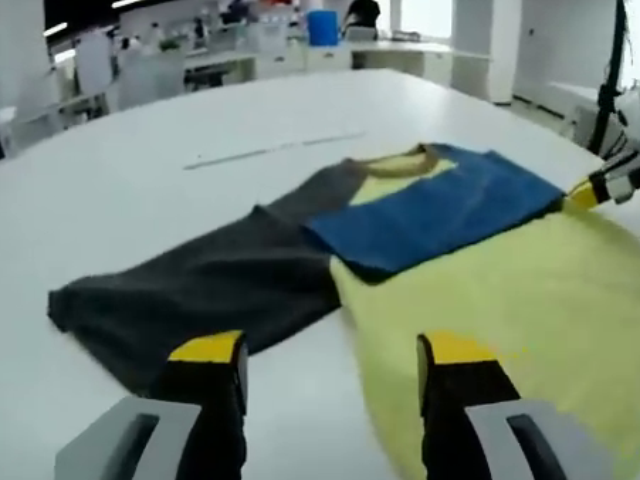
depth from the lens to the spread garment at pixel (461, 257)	23.1 cm
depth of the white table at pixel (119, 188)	35.1 cm
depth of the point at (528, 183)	30.9 cm
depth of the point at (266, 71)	196.4 cm
